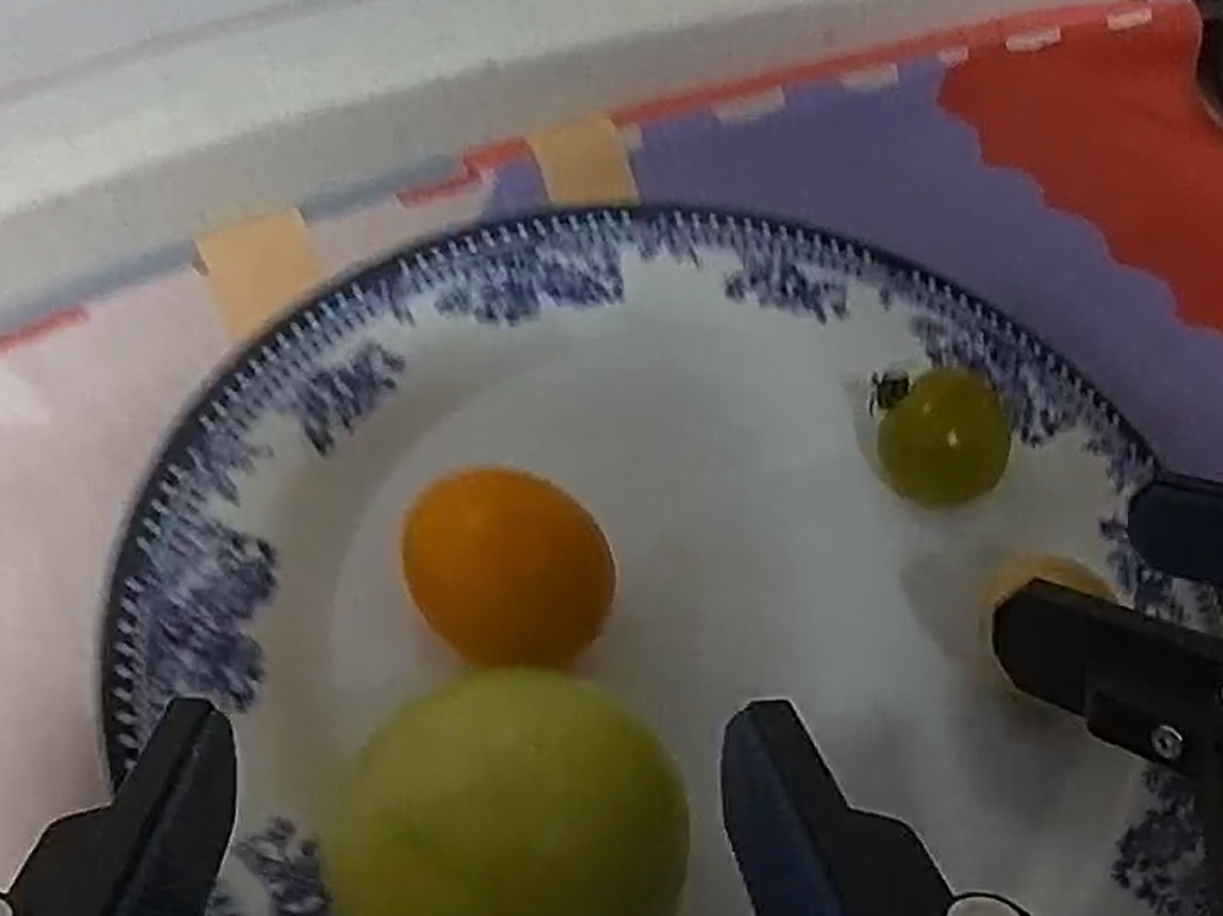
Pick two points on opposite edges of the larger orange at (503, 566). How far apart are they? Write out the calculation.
Actual span ≈ 3.4 cm
Edge pixels: (402, 564), (614, 569)
Apparent span = sqrt((614 - 402)^2 + (569 - 564)^2) = 212 px
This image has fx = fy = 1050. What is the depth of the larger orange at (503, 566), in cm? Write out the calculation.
Distance from the camera = focal length * actual span / apparent span = 1050 * 3.4 / 212 = 16.8 cm
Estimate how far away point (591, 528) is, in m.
0.170
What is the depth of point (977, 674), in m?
0.176
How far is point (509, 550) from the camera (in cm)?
16.3
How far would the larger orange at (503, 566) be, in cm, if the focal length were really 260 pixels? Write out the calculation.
Distance from the camera = focal length * actual span / apparent span = 260 * 3.4 / 212 = 4.2 cm
